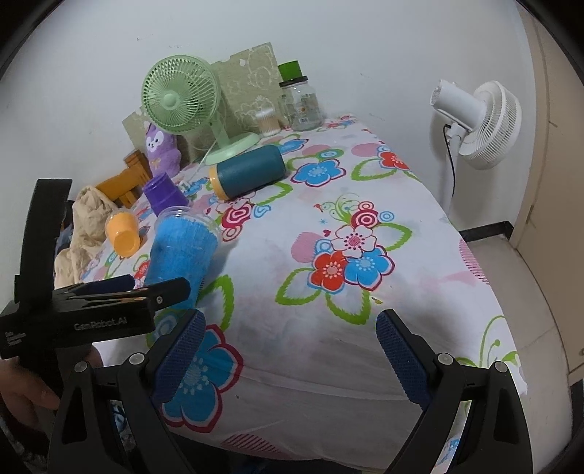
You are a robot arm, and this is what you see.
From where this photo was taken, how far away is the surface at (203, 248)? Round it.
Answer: 20 cm
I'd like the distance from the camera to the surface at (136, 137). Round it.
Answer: 62 cm
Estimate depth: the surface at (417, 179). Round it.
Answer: 24 cm
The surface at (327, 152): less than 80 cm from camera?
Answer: yep
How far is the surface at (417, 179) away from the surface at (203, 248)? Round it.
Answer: 26 cm
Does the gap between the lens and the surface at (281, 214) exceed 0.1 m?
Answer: yep
